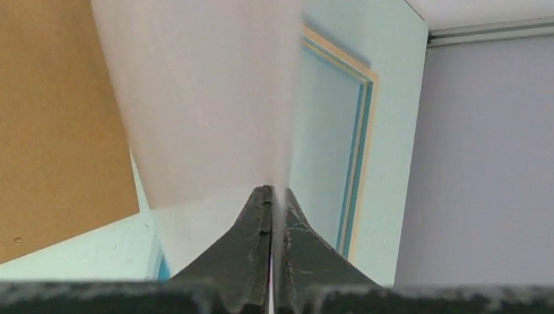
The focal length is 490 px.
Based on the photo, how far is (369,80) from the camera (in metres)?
0.77

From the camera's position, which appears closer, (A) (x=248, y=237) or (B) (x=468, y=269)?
(A) (x=248, y=237)

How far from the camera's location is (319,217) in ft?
2.35

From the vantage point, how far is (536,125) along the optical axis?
0.86m

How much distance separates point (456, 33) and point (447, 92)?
0.12m

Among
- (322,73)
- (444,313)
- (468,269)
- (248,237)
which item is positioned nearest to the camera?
(444,313)

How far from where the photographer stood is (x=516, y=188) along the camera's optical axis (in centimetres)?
86.3

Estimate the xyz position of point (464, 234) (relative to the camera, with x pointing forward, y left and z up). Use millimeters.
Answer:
(904, -347, -143)

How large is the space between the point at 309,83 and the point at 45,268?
15.71 inches

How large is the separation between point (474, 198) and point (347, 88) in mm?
358

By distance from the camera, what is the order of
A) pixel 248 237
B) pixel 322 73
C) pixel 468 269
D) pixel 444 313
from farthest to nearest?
pixel 468 269, pixel 322 73, pixel 248 237, pixel 444 313

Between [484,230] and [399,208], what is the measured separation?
0.519 ft

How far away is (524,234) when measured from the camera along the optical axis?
0.84 meters

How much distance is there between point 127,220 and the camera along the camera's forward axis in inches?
18.11

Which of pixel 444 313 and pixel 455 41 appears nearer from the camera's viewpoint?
pixel 444 313

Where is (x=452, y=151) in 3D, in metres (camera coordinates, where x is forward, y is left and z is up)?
(0.947, -0.343, 0.010)

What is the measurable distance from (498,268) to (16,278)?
30.07 inches

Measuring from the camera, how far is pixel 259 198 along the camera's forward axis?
5.28 inches

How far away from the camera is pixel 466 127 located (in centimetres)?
94.0

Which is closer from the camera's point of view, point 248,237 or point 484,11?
point 248,237

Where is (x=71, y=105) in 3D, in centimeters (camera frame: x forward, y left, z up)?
(41.1, 17.4, 4.4)

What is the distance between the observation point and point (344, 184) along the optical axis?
0.74 meters

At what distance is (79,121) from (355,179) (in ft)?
1.50
